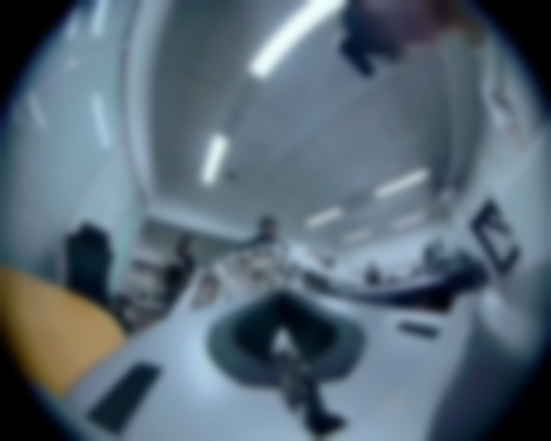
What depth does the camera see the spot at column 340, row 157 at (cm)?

265 cm

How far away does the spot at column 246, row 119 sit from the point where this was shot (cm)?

206 cm

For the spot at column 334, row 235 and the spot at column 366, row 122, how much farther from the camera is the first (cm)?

405 cm

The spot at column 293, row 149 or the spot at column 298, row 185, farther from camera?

the spot at column 298, row 185

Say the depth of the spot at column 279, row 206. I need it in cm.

453 cm

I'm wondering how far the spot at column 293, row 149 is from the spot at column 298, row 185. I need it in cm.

115 cm

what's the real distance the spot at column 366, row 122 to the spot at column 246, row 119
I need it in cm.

232 cm

